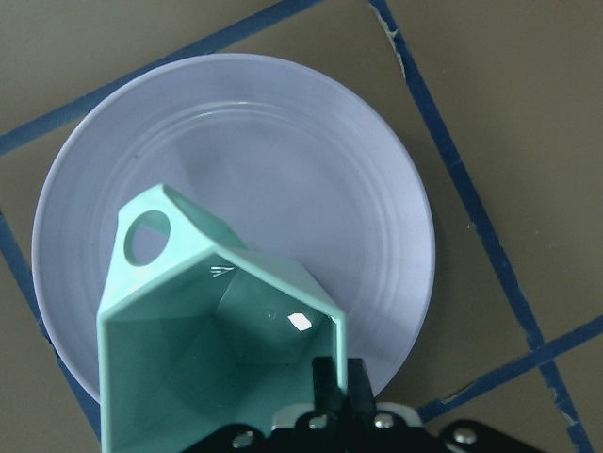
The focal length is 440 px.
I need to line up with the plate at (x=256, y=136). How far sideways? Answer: Roughly 3.9 cm to the left for the plate at (x=256, y=136).
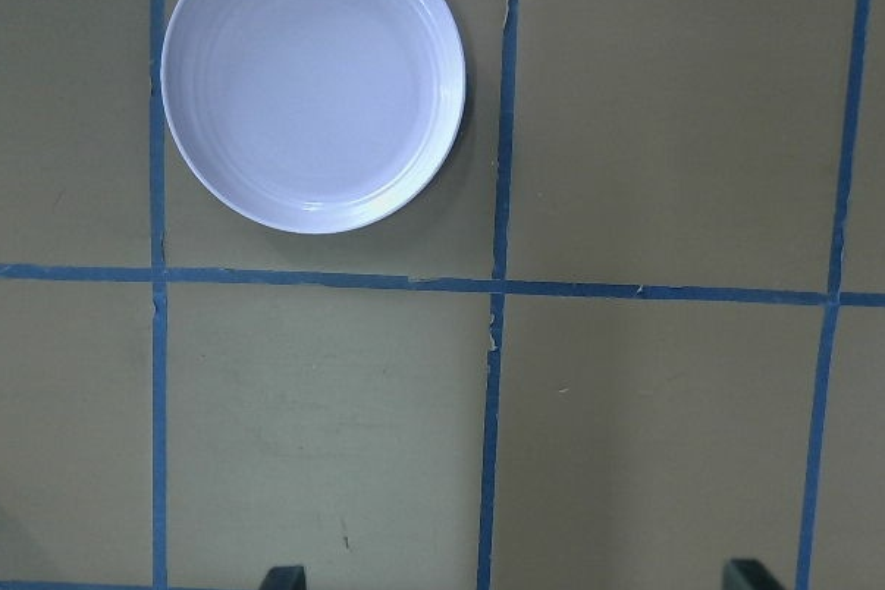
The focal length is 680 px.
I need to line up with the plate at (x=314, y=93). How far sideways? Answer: Roughly 11.4 cm to the left for the plate at (x=314, y=93).
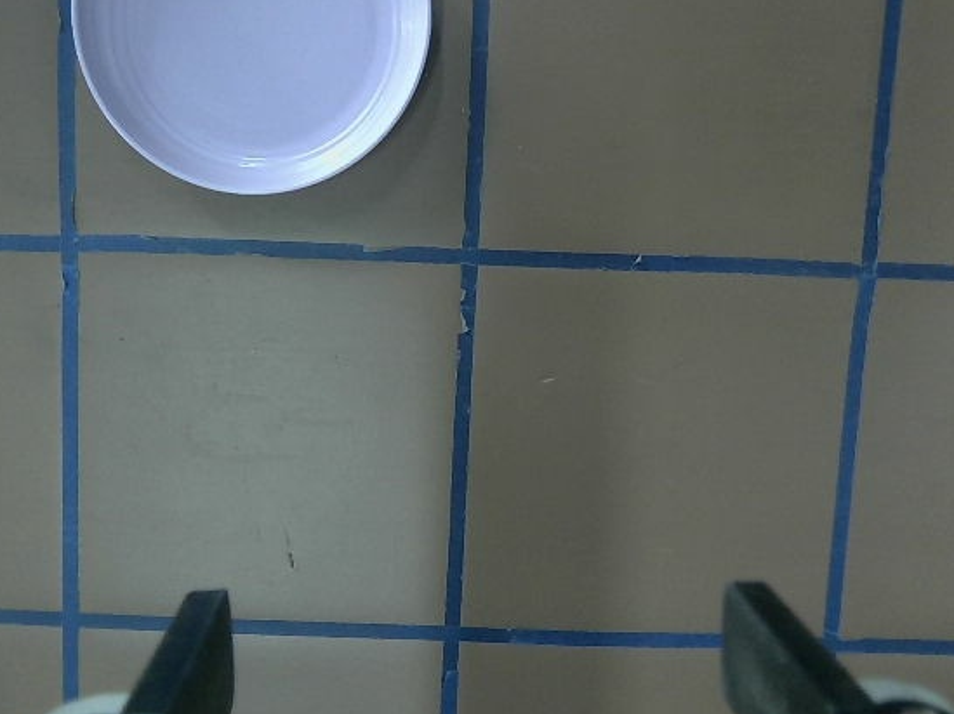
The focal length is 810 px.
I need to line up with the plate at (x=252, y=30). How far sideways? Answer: Roughly 10.7 cm to the left for the plate at (x=252, y=30).
